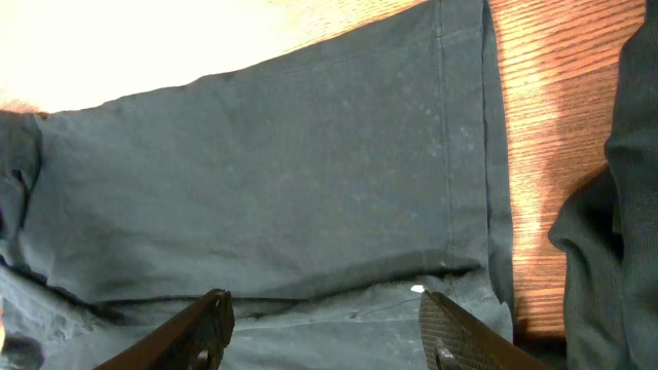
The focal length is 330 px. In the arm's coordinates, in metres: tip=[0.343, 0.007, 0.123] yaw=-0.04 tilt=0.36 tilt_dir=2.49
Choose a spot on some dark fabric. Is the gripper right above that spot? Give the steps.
Dark fabric: at (604, 231)
Going straight down, the gripper lands at: (386, 193)
Error right in the image ≈ 0.115 m
Error up in the image ≈ -0.005 m
Image right, in the arm's axes = (cos(yaw), sin(yaw)) = (cos(-0.04), sin(-0.04)) = (0.999, -0.040)
Image up, in the arm's axes = (-sin(yaw), cos(yaw)) = (0.040, 0.999)
Move = error right × image right + error up × image up = 0.115 × (0.999, -0.040) + (-0.005) × (0.040, 0.999) = (0.115, -0.010) m
Target = tip + move = (0.343, 0.007) + (0.115, -0.010) = (0.458, -0.003) m
Length of the move = √(0.115² + (-0.010)²) = 0.115 m
Lined up (within 0.02 m)? 0.115 ≥ 0.02, so no
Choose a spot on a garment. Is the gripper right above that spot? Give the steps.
Garment: at (289, 183)
Going straight down, the gripper lands at: (386, 193)
Error right in the image ≈ -0.069 m
Error up in the image ≈ 0.002 m
Image right, in the arm's axes = (cos(yaw), sin(yaw)) = (cos(-0.04), sin(-0.04)) = (0.999, -0.040)
Image up, in the arm's axes = (-sin(yaw), cos(yaw)) = (0.040, 0.999)
Move = error right × image right + error up × image up = -0.069 × (0.999, -0.040) + 0.002 × (0.040, 0.999) = (-0.069, 0.005) m
Target = tip + move = (0.343, 0.007) + (-0.069, 0.005) = (0.274, 0.012) m
Length of the move = √((-0.069)² + 0.005²) = 0.069 m
Lined up (within 0.02 m)? 0.069 ≥ 0.02, so no
